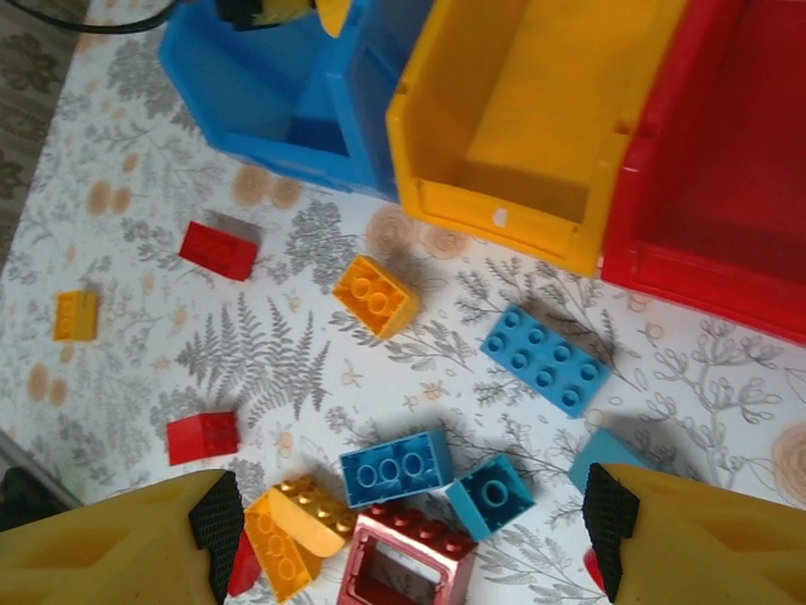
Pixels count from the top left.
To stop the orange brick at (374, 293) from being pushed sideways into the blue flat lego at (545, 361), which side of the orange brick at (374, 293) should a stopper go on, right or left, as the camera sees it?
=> right
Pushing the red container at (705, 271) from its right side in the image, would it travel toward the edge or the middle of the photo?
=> the middle
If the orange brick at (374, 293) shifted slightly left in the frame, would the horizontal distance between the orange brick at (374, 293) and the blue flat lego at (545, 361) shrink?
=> no
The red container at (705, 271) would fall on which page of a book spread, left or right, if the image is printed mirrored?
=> left
